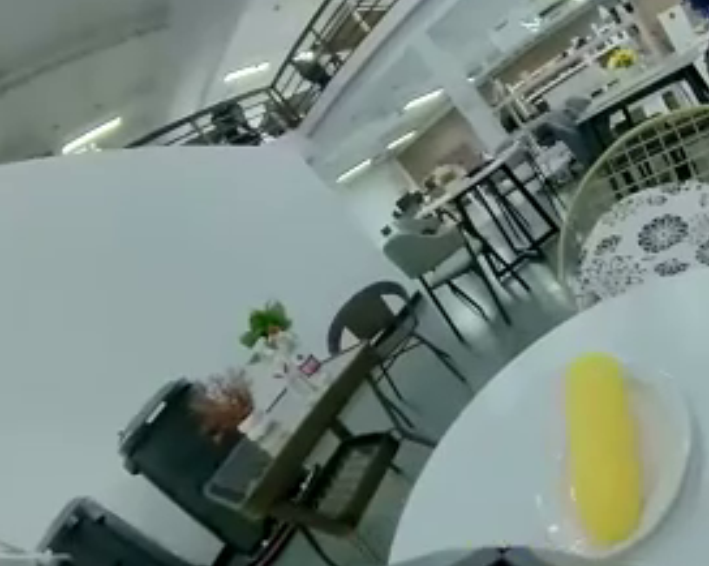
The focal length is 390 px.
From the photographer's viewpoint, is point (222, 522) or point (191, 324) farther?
point (191, 324)

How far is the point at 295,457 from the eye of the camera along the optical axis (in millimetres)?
1025

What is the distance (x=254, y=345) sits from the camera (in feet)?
4.748

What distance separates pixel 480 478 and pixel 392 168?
18.205 feet

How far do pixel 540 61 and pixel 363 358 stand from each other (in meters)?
4.543

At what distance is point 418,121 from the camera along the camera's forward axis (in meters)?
5.105

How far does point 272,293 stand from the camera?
3151mm

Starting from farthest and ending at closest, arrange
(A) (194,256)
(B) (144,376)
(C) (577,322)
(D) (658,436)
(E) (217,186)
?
(E) (217,186) > (A) (194,256) > (B) (144,376) > (C) (577,322) > (D) (658,436)

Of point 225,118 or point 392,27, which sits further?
point 225,118

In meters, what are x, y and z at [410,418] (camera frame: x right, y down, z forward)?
(0.283, 0.749, 2.121)

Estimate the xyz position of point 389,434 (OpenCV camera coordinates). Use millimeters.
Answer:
(104, 533, 1357)

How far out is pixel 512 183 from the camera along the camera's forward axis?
2.780m

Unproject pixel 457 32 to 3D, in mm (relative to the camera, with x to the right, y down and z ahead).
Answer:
(968, -2929, 4266)

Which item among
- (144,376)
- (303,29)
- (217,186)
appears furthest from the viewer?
(303,29)

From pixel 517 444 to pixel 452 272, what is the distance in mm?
1977

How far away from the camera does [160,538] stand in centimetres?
213.2

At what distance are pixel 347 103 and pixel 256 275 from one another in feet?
10.412

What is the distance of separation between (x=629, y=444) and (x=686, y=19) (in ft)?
15.474

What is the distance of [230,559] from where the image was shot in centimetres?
236.7

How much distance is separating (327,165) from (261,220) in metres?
2.550

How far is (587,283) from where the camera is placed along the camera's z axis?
28.28 inches

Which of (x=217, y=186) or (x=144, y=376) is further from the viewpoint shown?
(x=217, y=186)

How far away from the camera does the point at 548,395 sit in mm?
356
